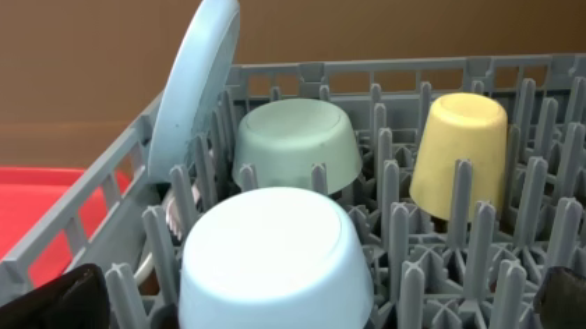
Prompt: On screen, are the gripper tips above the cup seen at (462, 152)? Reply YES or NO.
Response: NO.

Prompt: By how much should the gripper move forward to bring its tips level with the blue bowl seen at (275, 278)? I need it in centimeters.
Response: Around 10.4 centimetres.

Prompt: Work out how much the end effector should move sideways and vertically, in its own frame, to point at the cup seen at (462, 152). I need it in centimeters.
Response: 10.0 centimetres right, 8.9 centimetres down.

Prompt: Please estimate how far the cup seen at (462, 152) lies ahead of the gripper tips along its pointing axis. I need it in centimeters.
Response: Around 22.5 centimetres.

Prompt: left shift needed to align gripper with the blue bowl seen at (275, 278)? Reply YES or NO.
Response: YES.

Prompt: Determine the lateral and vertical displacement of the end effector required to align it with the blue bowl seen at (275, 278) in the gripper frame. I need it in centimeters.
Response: 2.6 centimetres left, 9.6 centimetres down.

